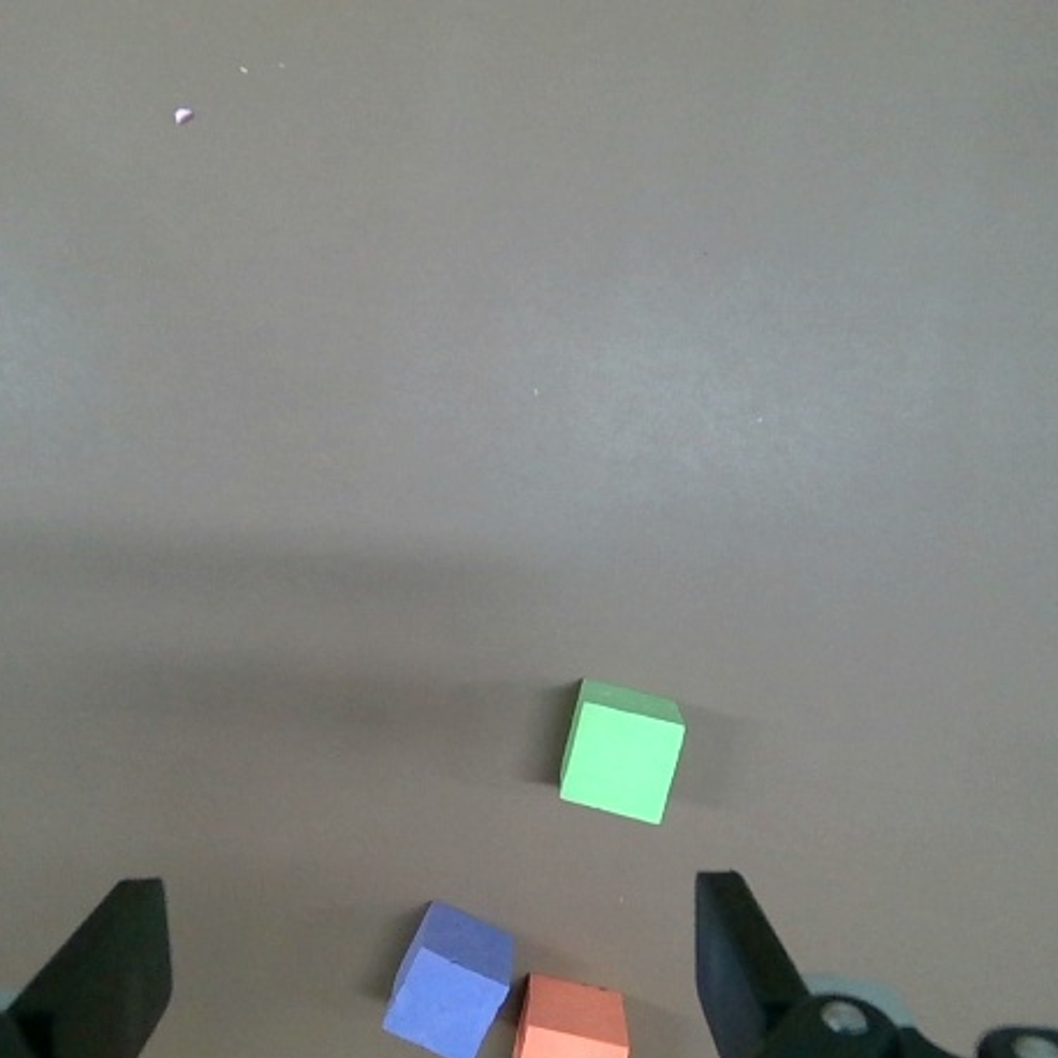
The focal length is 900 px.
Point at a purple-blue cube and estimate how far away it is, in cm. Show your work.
Location: (454, 973)
Edges: (403, 960), (499, 1006)
Size in pixels = √((499 − 403)² + (1006 − 960)²) = 106 px
Real size ≈ 6.3 cm
Depth = focal length × real size ÷ size in pixels = 900 × 6.3 ÷ 106 = 53.5 cm
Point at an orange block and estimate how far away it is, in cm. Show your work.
Location: (572, 1047)
Edges: (517, 1041), (628, 1051)
Size in pixels = √((628 − 517)² + (1051 − 1041)²) = 111 px
Real size ≈ 6.6 cm
Depth = focal length × real size ÷ size in pixels = 900 × 6.6 ÷ 111 = 53.5 cm
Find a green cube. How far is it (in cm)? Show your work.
Location: (623, 741)
Edges: (570, 738), (675, 765)
Size in pixels = √((675 − 570)² + (765 − 738)²) = 108 px
Real size ≈ 6.2 cm
Depth = focal length × real size ÷ size in pixels = 900 × 6.2 ÷ 108 = 51.7 cm
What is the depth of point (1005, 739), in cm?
55.8
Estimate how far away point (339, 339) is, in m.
0.547
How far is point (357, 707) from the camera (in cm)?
57.1
